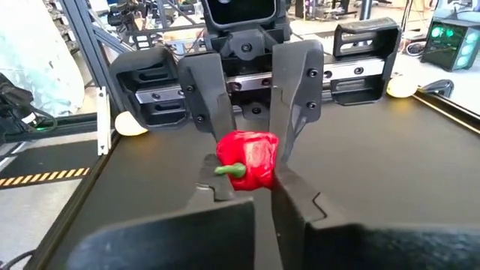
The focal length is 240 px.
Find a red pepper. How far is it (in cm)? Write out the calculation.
Location: (247, 148)
Edge pixels: (245, 189), (248, 131)
Apparent size = sqrt((248 - 245)^2 + (189 - 131)^2) = 58 px
True size: about 2.6 cm
Distance = focal length * true size / apparent size = 240 * 2.6 / 58 = 10.8 cm
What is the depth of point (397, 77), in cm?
57.1
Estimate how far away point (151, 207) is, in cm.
37.2
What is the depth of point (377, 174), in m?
0.38
